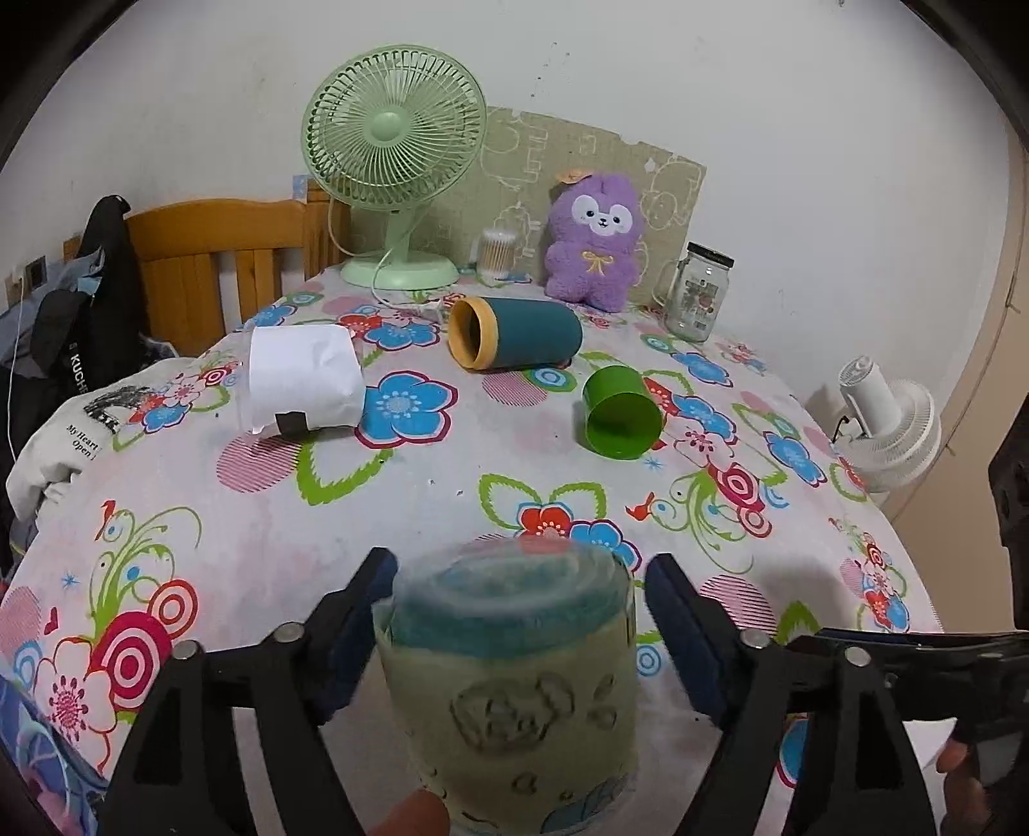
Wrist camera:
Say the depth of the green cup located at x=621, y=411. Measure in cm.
26.8 cm

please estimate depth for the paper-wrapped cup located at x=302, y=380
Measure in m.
0.189 m

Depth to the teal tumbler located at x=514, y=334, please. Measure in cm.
30.7 cm

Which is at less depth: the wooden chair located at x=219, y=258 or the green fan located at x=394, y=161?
The green fan

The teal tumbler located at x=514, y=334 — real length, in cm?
12.2 cm

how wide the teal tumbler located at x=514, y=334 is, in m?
0.061 m

